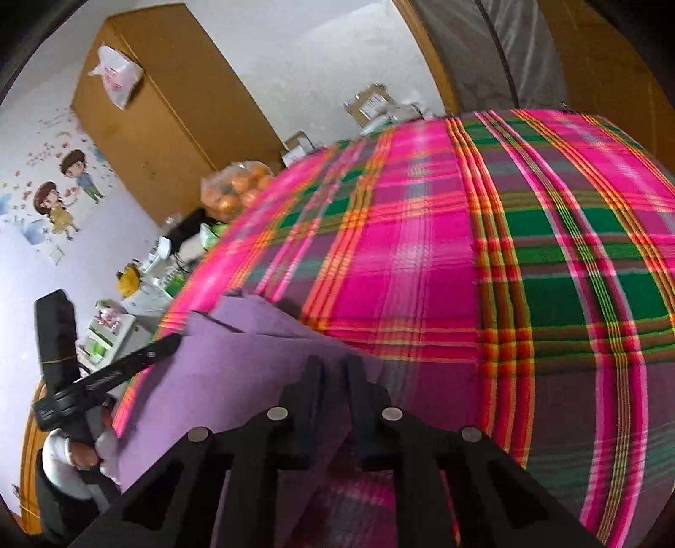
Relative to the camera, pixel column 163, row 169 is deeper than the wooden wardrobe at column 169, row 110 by 304 millimetres.
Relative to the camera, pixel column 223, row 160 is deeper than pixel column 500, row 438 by 1017 millimetres.
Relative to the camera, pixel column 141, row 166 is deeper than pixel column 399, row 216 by 862 millimetres.
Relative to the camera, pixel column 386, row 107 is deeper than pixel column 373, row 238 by 757 millimetres.
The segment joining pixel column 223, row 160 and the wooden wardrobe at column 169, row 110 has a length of 417 millimetres.
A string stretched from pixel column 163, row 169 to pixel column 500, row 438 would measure 1630 millimetres.
